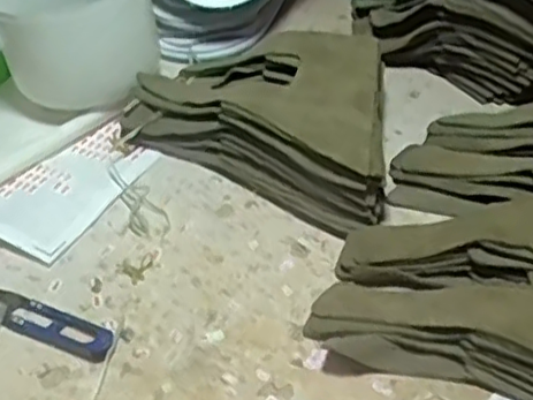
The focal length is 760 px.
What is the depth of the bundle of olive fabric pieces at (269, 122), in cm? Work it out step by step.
Opposite edges: (122, 134), (382, 134)
Actual size ≈ 19.4 cm
Size in the image = 382 - 122 = 260 px
Depth = focal length · actual size / size in the image = 760 · 19.4 / 260 = 56.7 cm
